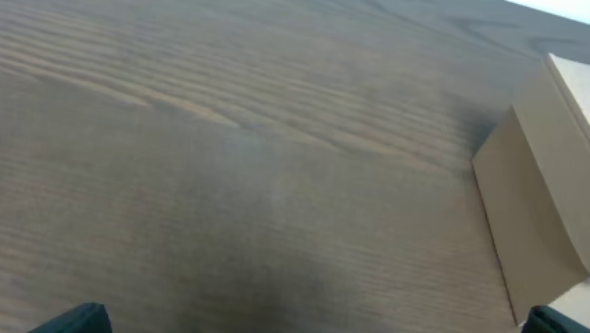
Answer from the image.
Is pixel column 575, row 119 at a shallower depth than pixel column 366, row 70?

yes

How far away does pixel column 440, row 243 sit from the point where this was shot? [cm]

28.0 centimeters

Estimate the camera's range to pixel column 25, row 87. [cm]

29.9 centimeters

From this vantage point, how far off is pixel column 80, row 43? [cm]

34.0 centimeters

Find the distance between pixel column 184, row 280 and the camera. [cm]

23.1 centimeters

